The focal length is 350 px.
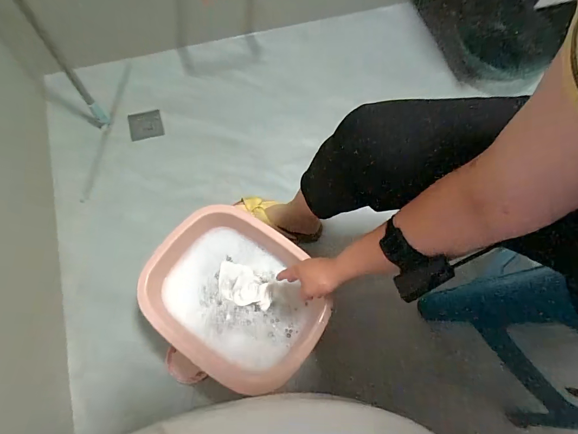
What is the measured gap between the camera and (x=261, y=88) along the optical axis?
3.698 feet

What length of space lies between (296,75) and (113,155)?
25.22 inches

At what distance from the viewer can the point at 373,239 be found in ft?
1.61

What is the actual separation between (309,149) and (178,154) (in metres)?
0.41

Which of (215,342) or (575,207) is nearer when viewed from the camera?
(575,207)

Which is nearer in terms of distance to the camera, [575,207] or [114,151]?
[575,207]

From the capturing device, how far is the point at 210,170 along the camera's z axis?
1.04m

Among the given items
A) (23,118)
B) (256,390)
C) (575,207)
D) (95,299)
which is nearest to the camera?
(575,207)

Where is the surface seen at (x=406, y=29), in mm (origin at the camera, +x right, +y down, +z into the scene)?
(495, -790, 1459)

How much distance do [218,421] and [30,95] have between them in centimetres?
119.8

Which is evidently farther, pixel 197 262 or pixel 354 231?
pixel 354 231

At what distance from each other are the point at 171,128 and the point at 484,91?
104.5 cm

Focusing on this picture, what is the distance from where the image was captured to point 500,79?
111.0 cm

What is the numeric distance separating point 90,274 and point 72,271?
1.52 inches

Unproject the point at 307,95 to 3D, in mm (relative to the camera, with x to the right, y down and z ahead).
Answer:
(61, -394, 1124)

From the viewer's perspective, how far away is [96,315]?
823mm

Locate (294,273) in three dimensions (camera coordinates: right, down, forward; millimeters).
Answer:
(10, 101, 624)

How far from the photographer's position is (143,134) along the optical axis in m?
1.05

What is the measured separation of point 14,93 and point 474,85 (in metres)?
1.50

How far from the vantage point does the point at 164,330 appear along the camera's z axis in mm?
643

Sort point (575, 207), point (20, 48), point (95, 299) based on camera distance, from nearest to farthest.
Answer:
point (575, 207) → point (95, 299) → point (20, 48)

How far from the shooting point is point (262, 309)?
0.73 metres

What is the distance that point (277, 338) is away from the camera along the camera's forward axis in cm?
71.4
